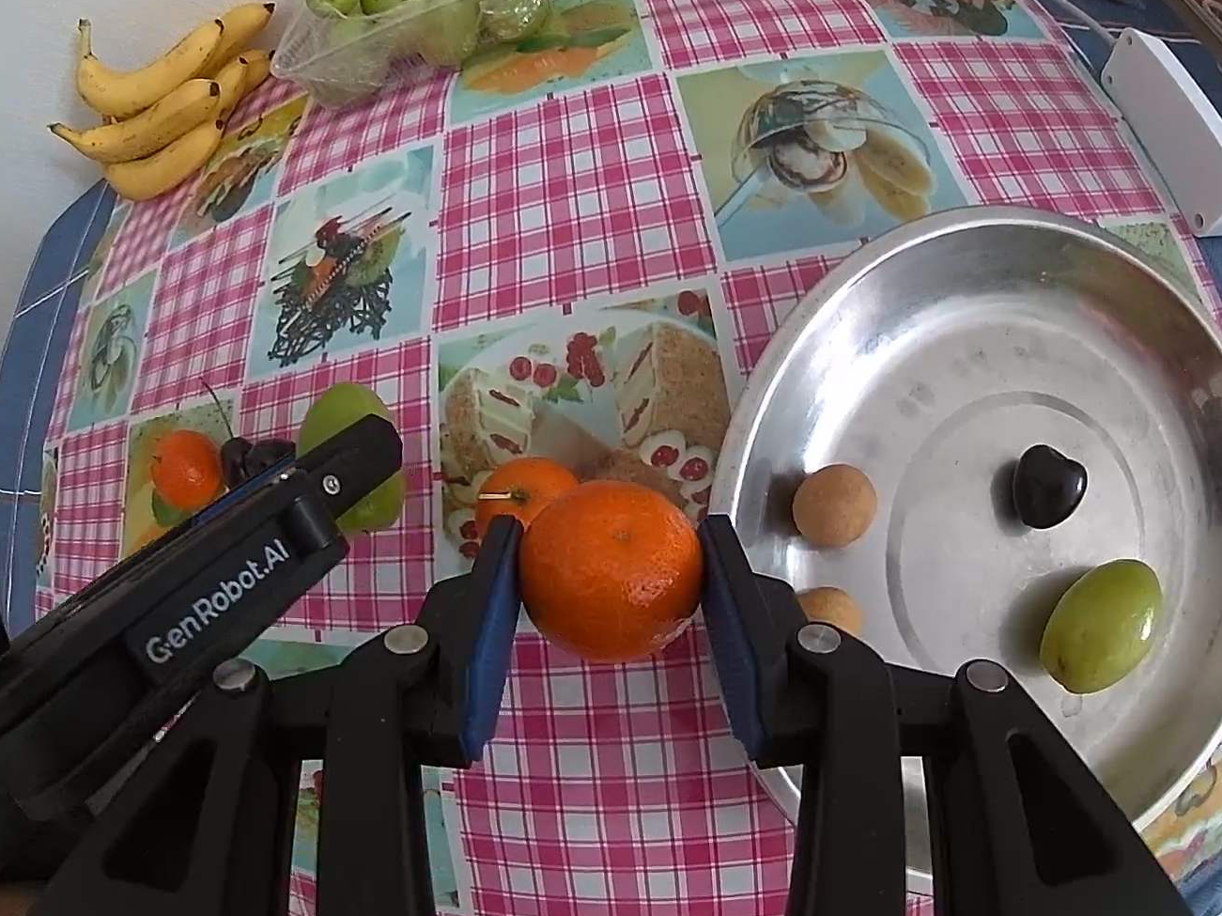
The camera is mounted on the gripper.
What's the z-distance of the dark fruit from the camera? 14.2 cm
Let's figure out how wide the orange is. 3.5 cm
